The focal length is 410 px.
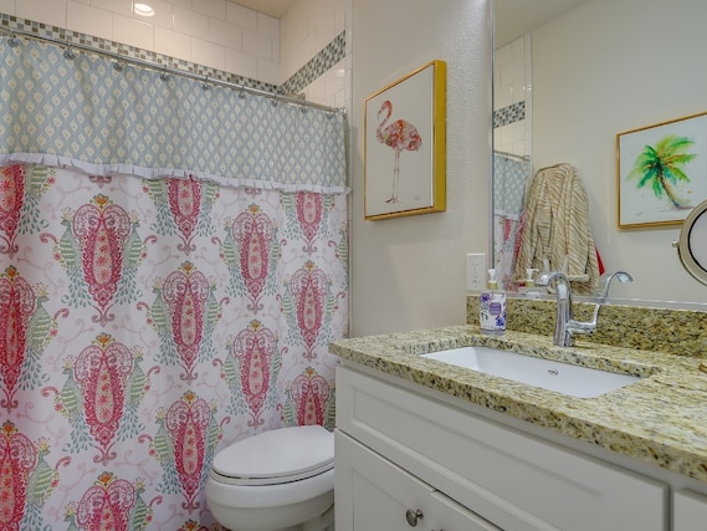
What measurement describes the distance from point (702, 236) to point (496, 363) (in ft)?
1.73

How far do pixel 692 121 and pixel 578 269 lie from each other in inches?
16.2

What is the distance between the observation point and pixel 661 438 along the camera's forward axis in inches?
18.8

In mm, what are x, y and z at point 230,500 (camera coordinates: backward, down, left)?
(-1255, 709, 371)

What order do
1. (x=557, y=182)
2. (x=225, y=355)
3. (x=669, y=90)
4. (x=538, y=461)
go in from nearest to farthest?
(x=538, y=461) → (x=669, y=90) → (x=557, y=182) → (x=225, y=355)

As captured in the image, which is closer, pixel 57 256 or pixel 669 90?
pixel 669 90

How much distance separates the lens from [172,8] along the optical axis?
7.44 feet

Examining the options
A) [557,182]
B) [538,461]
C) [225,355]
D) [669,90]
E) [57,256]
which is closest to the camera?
[538,461]

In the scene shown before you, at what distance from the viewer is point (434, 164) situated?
1.42 metres

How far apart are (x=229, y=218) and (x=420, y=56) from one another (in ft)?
3.14

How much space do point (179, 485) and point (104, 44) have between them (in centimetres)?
210

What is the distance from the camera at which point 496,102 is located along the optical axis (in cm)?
129

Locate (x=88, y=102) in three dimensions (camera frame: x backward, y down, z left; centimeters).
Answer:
(-140, -54, 88)

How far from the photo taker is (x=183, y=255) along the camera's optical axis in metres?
1.57

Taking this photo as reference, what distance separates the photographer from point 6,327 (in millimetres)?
1312

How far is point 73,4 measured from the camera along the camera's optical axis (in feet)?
6.69

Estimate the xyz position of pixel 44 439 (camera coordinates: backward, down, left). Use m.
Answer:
(-1.35, 0.56, 0.99)

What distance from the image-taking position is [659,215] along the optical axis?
36.7 inches

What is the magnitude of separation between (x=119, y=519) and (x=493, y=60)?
1989 mm

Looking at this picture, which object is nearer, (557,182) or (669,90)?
(669,90)

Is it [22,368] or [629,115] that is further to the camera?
[22,368]

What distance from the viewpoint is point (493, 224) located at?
4.33ft

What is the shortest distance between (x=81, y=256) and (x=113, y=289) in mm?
146
